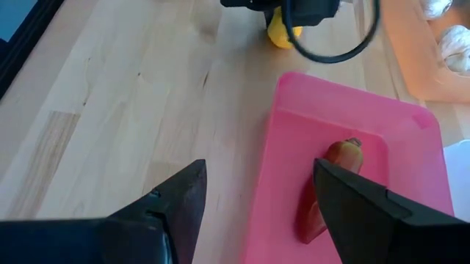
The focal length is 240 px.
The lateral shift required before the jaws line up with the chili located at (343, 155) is 0.11 m to the right.
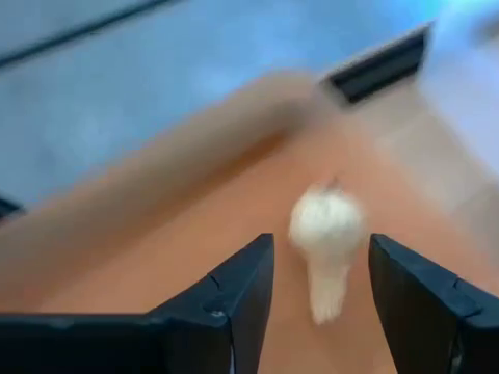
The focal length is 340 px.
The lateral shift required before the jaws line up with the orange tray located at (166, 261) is 0.08 m to the left.
